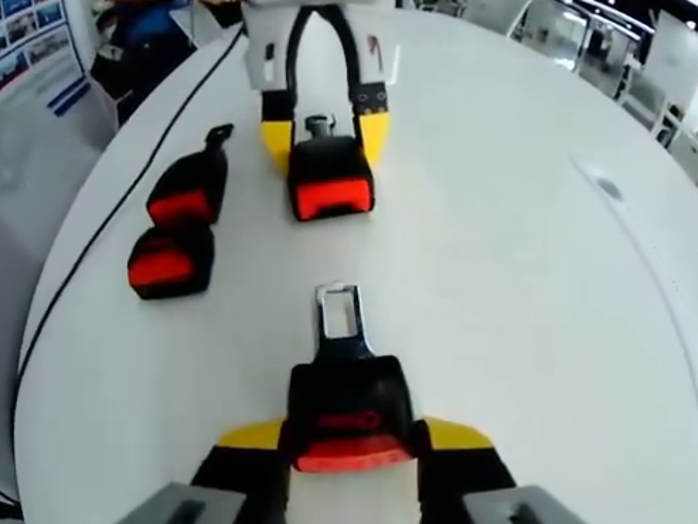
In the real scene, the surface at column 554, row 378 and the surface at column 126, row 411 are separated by 24.3 cm, point to point.
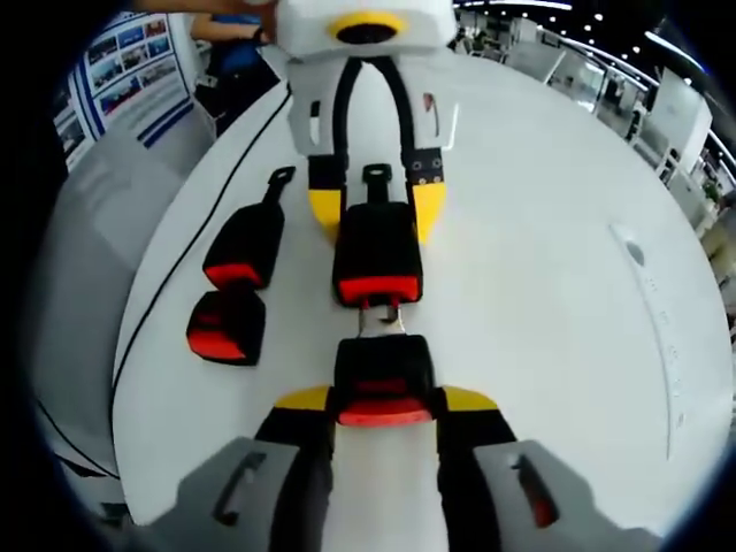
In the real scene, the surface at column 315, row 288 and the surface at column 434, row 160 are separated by 11.4 cm, point to point.
